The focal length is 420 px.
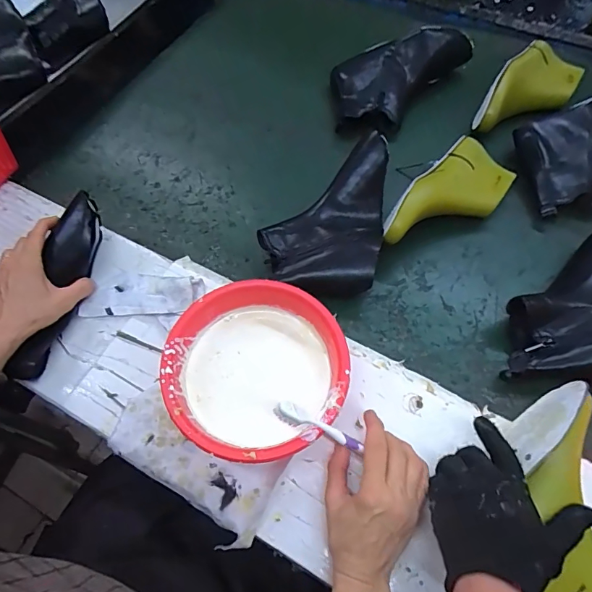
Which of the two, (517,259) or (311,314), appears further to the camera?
(517,259)

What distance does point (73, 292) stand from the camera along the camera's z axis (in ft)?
1.70

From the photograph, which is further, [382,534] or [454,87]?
[454,87]

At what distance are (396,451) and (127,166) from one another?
625 millimetres

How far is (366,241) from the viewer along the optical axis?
568 millimetres

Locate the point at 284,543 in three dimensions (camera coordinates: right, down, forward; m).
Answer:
(-0.013, 0.258, 0.423)

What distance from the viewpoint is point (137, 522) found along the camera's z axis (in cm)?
48.6

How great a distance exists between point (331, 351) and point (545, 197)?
0.42 metres

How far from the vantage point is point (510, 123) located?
0.72 metres

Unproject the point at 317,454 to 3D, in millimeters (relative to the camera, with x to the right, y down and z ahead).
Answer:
(23, 177, 459)

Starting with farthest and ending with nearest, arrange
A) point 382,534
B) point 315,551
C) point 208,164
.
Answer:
point 208,164, point 315,551, point 382,534

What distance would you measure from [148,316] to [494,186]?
1.700 ft

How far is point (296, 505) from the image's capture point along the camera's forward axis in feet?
1.44

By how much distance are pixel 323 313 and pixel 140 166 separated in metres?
0.47

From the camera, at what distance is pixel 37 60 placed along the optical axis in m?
0.77

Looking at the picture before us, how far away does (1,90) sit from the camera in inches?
29.03

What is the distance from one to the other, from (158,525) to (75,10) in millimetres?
896

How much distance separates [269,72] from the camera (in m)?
0.93

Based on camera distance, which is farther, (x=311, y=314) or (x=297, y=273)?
(x=297, y=273)

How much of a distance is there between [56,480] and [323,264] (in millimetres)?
1084

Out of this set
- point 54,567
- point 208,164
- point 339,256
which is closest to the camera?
point 54,567

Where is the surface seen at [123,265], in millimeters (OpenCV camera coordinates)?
(-239, -40, 583)

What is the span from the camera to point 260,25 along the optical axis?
0.97m
